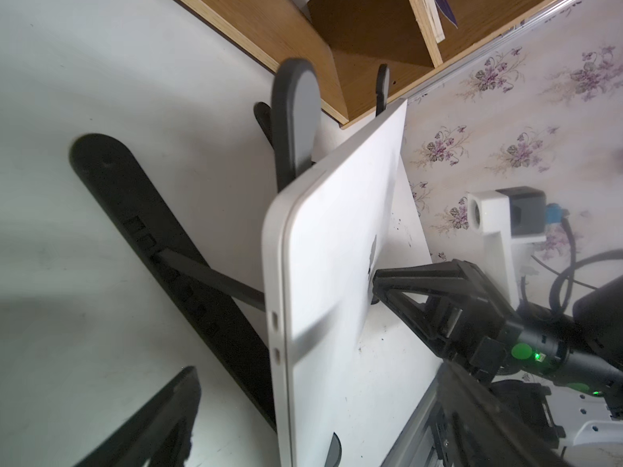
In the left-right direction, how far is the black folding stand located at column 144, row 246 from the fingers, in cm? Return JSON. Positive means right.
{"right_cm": -10.1}
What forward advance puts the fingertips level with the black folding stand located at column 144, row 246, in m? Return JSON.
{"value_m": 0.067}
